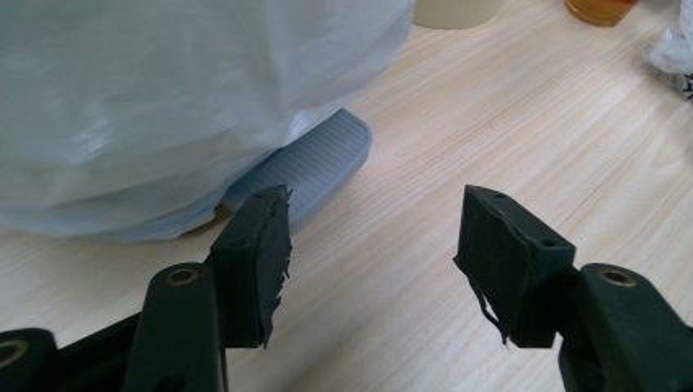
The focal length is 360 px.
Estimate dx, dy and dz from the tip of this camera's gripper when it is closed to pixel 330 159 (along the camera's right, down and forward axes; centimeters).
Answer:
(-1.7, -2.4, 4.5)

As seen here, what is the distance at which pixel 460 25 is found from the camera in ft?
0.867

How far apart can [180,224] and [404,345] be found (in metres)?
0.103

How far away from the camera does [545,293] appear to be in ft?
0.232

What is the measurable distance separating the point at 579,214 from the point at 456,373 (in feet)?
0.382

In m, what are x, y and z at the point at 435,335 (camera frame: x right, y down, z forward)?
(0.038, 0.059, 0.151)

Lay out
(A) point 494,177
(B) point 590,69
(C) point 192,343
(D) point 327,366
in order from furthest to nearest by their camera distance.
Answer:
(B) point 590,69 > (A) point 494,177 > (D) point 327,366 > (C) point 192,343

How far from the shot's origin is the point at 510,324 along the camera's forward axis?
76 mm

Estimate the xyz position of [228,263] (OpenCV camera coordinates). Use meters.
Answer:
(-0.023, 0.013, 0.070)

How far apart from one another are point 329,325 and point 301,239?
40mm

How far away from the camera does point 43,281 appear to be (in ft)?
0.450

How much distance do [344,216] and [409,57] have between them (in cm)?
13.2

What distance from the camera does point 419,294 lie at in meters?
0.159

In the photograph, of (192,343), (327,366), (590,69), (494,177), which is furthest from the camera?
(590,69)

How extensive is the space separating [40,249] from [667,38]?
1.348ft

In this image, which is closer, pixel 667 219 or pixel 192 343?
pixel 192 343

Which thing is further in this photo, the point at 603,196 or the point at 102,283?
the point at 603,196

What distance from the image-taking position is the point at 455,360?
0.481ft

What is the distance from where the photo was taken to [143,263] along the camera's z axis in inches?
5.77

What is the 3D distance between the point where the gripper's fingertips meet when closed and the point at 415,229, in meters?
0.067

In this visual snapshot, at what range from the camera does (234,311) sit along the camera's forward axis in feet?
0.236

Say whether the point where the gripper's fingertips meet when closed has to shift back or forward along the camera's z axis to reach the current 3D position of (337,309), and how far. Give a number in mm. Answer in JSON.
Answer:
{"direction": "forward", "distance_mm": 36}

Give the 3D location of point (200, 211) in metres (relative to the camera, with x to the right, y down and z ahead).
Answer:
(-0.059, 0.006, 0.143)

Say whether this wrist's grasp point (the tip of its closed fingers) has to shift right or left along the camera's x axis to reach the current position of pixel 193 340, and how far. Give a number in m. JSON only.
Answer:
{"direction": "left", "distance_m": 0.032}

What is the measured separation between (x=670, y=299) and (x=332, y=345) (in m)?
0.173

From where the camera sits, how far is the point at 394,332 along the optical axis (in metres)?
0.149

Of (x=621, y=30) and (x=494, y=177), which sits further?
(x=621, y=30)
